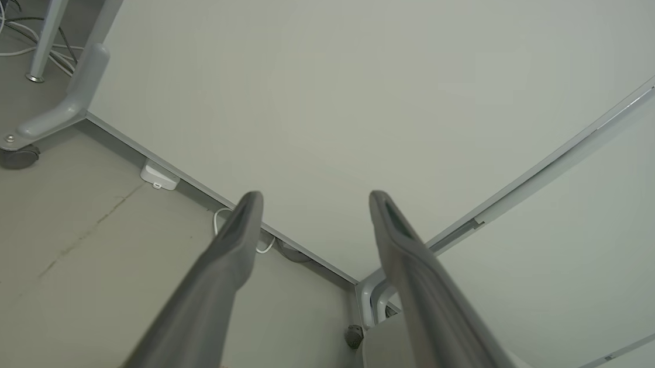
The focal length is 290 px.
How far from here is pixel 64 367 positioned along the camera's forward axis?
1.332ft

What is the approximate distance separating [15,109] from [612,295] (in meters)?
1.866

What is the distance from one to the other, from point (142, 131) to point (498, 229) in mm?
1008

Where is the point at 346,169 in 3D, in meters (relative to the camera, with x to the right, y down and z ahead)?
(0.050, -0.039, 0.743)

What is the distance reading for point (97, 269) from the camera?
52.8 centimetres

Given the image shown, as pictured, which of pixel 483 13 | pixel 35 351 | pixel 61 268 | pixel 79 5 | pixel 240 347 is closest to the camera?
pixel 35 351

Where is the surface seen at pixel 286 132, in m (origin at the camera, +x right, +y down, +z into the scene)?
(-0.097, -0.124, 0.689)

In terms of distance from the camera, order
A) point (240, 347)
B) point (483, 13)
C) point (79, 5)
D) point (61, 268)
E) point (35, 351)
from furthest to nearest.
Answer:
point (79, 5)
point (240, 347)
point (483, 13)
point (61, 268)
point (35, 351)

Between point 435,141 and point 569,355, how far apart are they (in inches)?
49.37

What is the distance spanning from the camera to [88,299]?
487 millimetres

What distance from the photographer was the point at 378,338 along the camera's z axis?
697 millimetres

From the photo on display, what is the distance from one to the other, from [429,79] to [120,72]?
68.1 centimetres

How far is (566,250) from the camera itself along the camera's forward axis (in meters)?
0.882

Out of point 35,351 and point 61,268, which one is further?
point 61,268

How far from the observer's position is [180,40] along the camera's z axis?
58.0 cm

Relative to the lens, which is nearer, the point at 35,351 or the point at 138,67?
the point at 35,351

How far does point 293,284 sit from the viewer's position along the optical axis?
86.3 centimetres

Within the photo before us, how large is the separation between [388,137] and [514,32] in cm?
33.3

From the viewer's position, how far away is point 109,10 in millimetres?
545

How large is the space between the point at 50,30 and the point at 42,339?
2.311 ft

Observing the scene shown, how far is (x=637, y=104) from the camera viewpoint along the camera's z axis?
637 mm

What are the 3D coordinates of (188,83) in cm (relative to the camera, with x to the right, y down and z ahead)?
(-30.9, -22.5, 62.6)

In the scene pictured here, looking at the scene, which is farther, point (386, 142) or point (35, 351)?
point (386, 142)
